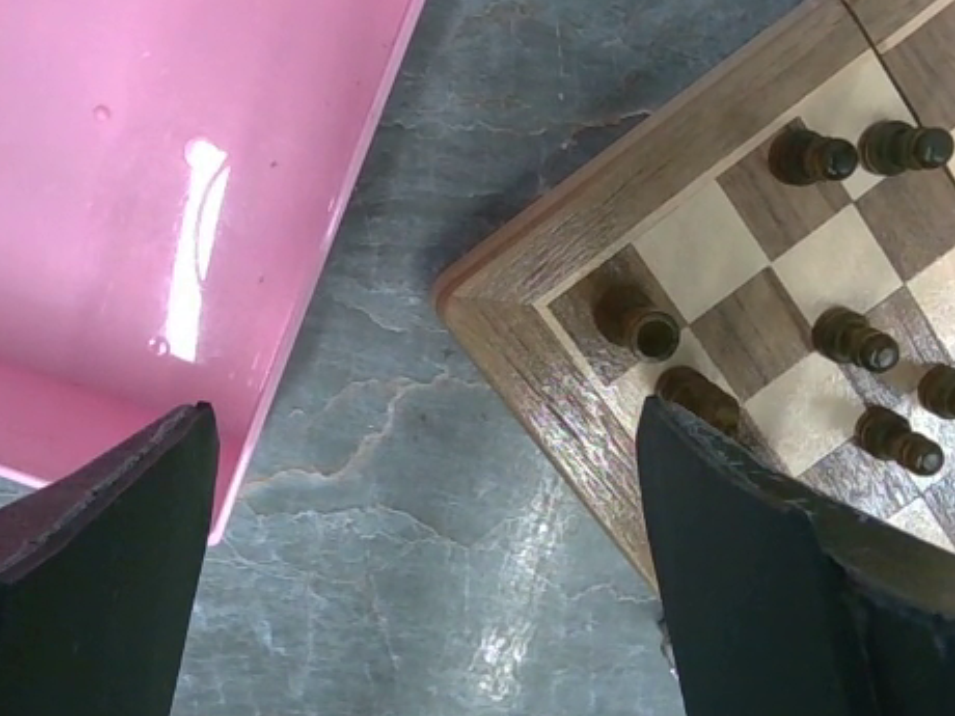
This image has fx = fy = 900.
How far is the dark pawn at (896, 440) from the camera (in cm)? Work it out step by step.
True span ≈ 2.7 cm
Edges: (858, 421), (943, 463)
Apparent span = √((943 − 858)² + (463 − 421)²) = 95 px
Depth = focal length × true span / apparent span = 900 × 2.7 / 95 = 25.6 cm
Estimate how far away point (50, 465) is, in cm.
21.4
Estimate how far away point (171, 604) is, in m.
0.123
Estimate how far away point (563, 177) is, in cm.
27.7
